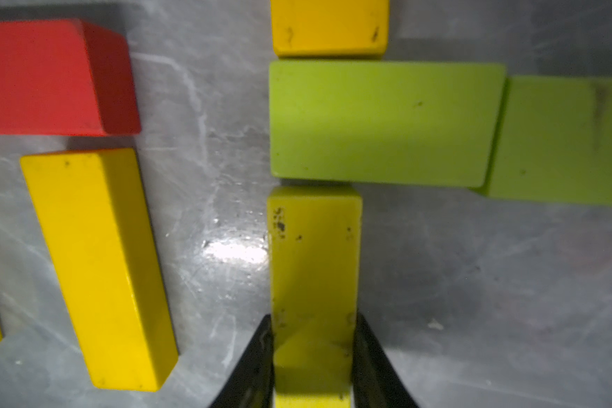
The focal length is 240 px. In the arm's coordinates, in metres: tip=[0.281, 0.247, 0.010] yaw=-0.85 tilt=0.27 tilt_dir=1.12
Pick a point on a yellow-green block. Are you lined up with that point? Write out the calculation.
Yellow-green block: pixel (388, 122)
Spot straight below the gripper: (304, 328)
Gap right in the image ≈ 0.024 m
Gap up in the image ≈ 0.074 m
Image right, in the arm's axes = (cos(yaw), sin(yaw)) = (cos(-0.85), sin(-0.85)) = (0.660, -0.751)
Image up, in the arm's axes = (-sin(yaw), cos(yaw)) = (0.751, 0.660)
Move = gap right × image right + gap up × image up = 0.024 × (0.660, -0.751) + 0.074 × (0.751, 0.660) = (0.071, 0.031) m
Target = tip + move = (0.281, 0.247) + (0.071, 0.031) = (0.352, 0.278) m
Distance to move = √(0.071² + 0.031²) = 0.077 m
Lined up (within 0.02 m)? 0.077 ≥ 0.02, so no
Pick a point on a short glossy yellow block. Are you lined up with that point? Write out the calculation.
Short glossy yellow block: pixel (327, 22)
Spot straight below the gripper: (304, 328)
Gap right in the image ≈ 0.007 m
Gap up in the image ≈ 0.096 m
Image right, in the arm's axes = (cos(yaw), sin(yaw)) = (cos(-0.85), sin(-0.85)) = (0.660, -0.751)
Image up, in the arm's axes = (-sin(yaw), cos(yaw)) = (0.751, 0.660)
Move = gap right × image right + gap up × image up = 0.007 × (0.660, -0.751) + 0.096 × (0.751, 0.660) = (0.077, 0.058) m
Target = tip + move = (0.281, 0.247) + (0.077, 0.058) = (0.358, 0.305) m
Distance to move = √(0.077² + 0.058²) = 0.096 m
Lined up (within 0.02 m)? 0.096 ≥ 0.02, so no
